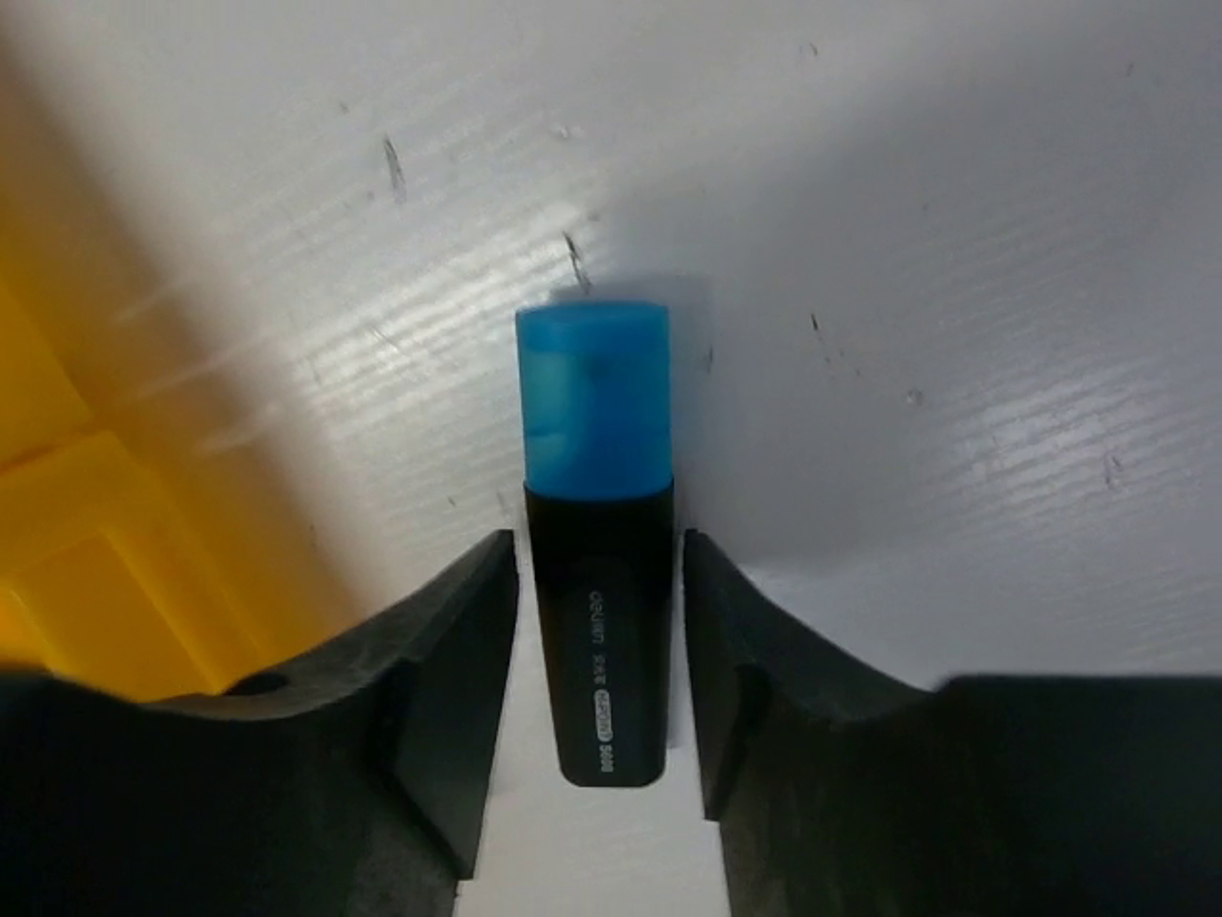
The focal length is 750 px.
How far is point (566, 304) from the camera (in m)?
0.13
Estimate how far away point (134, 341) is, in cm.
15.3
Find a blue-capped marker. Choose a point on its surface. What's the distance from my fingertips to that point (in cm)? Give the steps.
Where the fingertips would meet: pixel (598, 549), depth ~ 14.9 cm
Blue-capped marker: pixel (592, 358), depth ~ 12.0 cm
Ahead = object depth - fingertip depth = 12.0 - 14.9 = -2.9 cm
Right of the fingertips ~ 0.0 cm
Down from the fingertips ~ -3.4 cm
Straight-line distance = sqrt(ahead**2 + right**2 + down**2) = sqrt((-2.9)**2 + 0.0**2 + (-3.4)**2) = 4.5 cm
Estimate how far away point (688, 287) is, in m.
0.13
